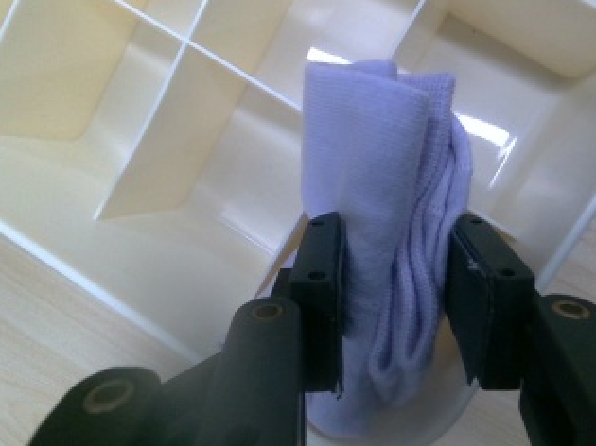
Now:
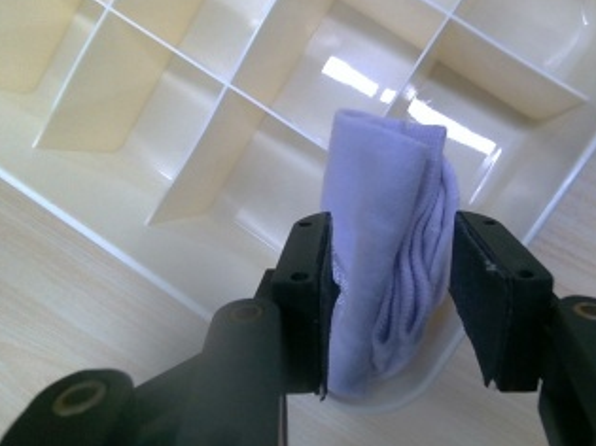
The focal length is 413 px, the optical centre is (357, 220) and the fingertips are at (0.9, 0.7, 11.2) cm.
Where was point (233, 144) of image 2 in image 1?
[206, 122]
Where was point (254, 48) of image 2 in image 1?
out of view
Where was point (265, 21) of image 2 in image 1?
out of view
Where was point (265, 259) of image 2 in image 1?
[255, 262]
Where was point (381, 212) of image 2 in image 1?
[371, 191]
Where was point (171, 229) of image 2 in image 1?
[132, 226]
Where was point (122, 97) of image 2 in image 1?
[75, 72]
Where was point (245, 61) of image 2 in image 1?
[207, 11]
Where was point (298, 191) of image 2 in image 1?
[289, 180]
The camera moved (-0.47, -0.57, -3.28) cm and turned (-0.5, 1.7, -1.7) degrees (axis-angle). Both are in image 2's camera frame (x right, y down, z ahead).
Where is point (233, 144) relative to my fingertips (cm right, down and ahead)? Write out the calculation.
Match in image 1: (206, 122)
Lens distortion: small
With the camera's turn undone = (206, 122) rotated by (0.5, -1.7, 1.7) degrees = (195, 112)
Shift in x = 195 - 233 = -38 px
Pixels from centre = 195 - 357 = -162 px
Depth = (focal length * move right - pixels from centre * move ahead) / shift = (413 * (-0.47) - (-162) * (-3.28)) / (-38) = (-194.11 - 531.36) / (-38) = -725.47 / (-38) = 19.1 cm
Right of the camera = (x - centre x) * depth / focal length = (233 - 357) * 19.1 / 413 = -5.7 cm
Down from the camera = (y - centre y) * depth / focal length = (144 - 220) * 19.1 / 413 = -3.5 cm
From the fingertips = (right, down, depth) - fingertips = (-5.7, -3.5, 19.1) - (0.9, 0.7, 11.2) = (-6.6, -4.2, 7.9) cm
Would the fingertips close on that exact spot? no
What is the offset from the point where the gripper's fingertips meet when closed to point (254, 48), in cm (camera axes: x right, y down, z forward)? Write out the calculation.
Match in image 1: out of view, so can't triangulate
Depth ~ 15.6 cm
Right of the camera = (x - centre x) * depth / focal length = (254 - 357) * 15.6 / 413 = -3.9 cm
Down from the camera = (y - centre y) * depth / focal length = (48 - 220) * 15.6 / 413 = -6.5 cm
From the fingertips = (right, down, depth) - fingertips = (-3.9, -6.5, 15.6) - (0.9, 0.7, 11.2) = (-4.8, -7.2, 4.4) cm
Would the fingertips close on that exact spot? no
